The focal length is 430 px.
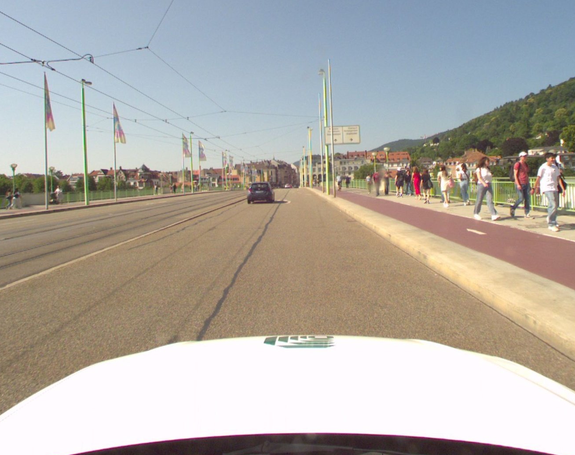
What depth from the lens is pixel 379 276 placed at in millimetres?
6475

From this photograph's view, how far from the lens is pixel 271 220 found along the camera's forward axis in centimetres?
1546

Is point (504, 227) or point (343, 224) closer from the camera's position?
point (504, 227)

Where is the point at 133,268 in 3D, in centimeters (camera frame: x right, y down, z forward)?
(-269, 67, 765)

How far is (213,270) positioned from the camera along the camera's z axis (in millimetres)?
7282

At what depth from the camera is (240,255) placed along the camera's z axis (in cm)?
862

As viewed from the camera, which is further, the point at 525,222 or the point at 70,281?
the point at 525,222

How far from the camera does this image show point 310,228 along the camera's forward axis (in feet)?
42.4

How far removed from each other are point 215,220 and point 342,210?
19.7 feet

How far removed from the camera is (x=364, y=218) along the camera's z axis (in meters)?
14.0

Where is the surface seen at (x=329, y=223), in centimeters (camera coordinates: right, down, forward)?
(139, -17, 1412)

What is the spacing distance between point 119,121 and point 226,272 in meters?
40.1

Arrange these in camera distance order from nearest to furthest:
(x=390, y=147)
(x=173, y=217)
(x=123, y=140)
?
(x=173, y=217) → (x=390, y=147) → (x=123, y=140)

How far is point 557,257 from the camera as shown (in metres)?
6.35

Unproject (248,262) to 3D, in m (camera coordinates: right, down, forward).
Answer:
(-0.71, 0.61, 7.95)

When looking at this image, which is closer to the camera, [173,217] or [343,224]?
[343,224]

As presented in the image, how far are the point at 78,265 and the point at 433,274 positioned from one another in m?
6.33

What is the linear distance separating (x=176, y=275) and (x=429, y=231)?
5898 millimetres

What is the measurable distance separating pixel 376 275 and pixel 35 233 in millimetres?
11883

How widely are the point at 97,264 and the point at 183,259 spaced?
1.52 metres

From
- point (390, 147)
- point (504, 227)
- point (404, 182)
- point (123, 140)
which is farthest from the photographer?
point (123, 140)

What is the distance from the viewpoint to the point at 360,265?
7.52 meters

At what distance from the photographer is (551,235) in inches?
327
